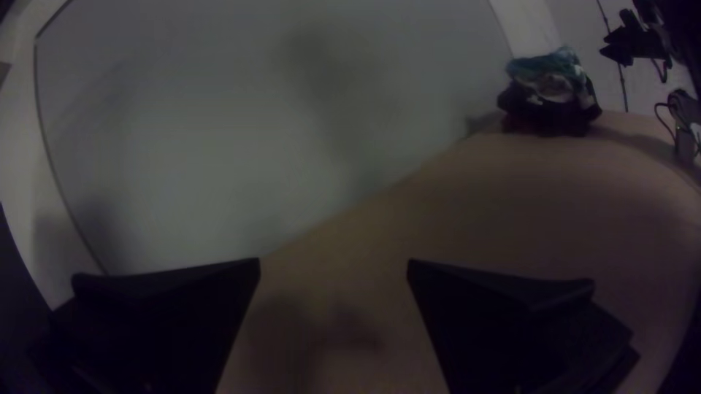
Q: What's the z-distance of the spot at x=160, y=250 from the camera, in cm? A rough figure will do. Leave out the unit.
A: 61
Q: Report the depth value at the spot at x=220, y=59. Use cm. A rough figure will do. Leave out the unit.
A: 55
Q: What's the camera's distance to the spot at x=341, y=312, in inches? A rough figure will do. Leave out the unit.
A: 12
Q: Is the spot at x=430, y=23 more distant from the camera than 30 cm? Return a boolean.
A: True
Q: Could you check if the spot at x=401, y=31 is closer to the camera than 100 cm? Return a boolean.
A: True
